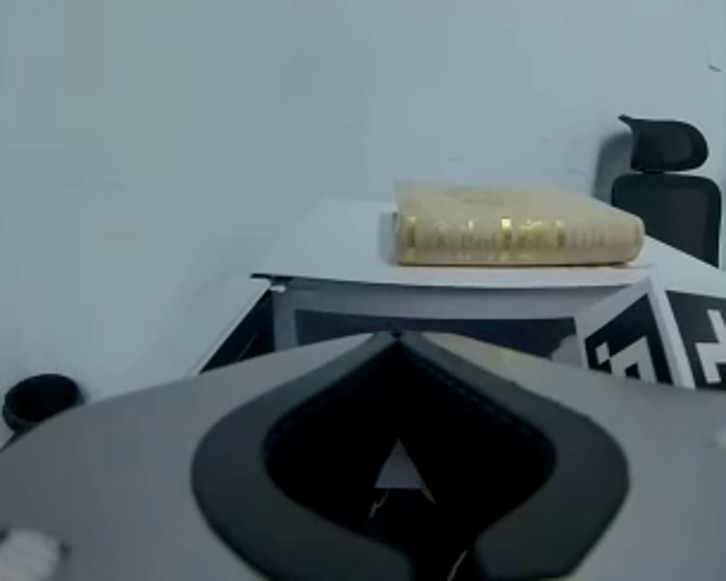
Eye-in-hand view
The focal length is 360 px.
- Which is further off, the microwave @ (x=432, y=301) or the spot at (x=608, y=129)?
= spot at (x=608, y=129)
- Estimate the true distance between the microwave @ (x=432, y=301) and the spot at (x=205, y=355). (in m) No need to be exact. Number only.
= 0.16
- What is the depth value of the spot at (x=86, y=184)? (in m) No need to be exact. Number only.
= 0.81
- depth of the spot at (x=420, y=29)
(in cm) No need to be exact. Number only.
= 70
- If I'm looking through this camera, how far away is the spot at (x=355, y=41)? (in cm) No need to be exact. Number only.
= 70
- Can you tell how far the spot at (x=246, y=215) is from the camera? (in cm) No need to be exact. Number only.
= 87
